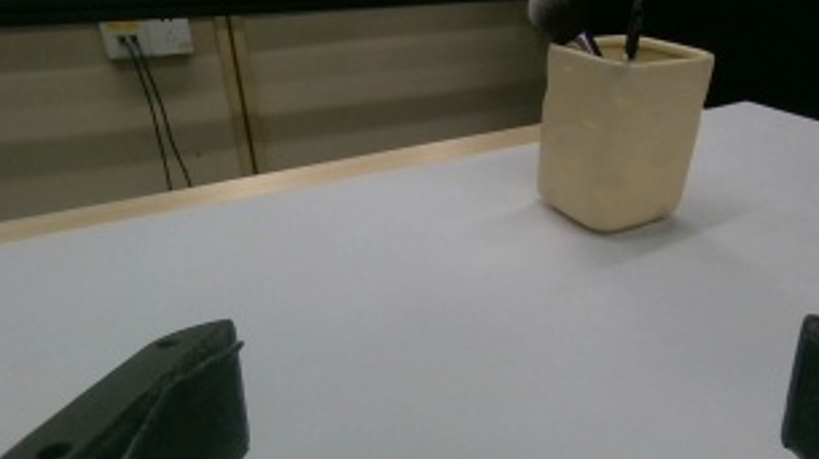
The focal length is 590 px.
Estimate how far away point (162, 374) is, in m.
0.071
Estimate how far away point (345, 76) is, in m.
1.528
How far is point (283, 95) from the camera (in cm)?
146.7
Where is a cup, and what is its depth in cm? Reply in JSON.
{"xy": [624, 130], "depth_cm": 34.2}
